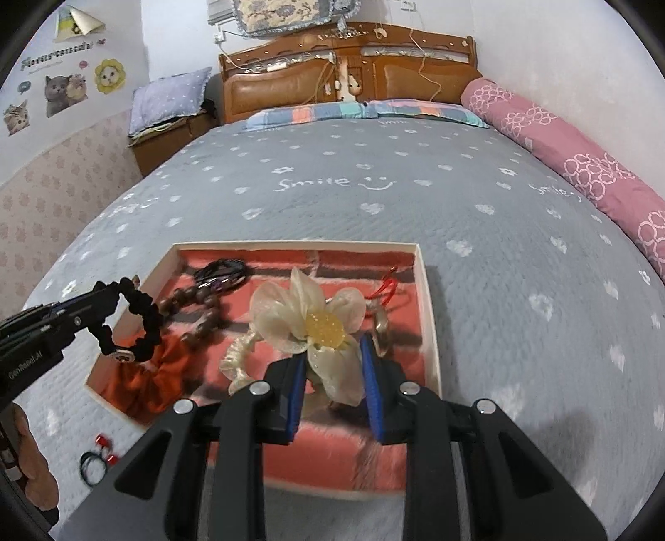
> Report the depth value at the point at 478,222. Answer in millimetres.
357
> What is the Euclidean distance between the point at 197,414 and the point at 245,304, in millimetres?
217
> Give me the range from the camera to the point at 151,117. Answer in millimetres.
1193
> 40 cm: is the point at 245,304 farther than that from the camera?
no
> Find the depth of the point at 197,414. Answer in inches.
2.4
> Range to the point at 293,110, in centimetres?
115.1
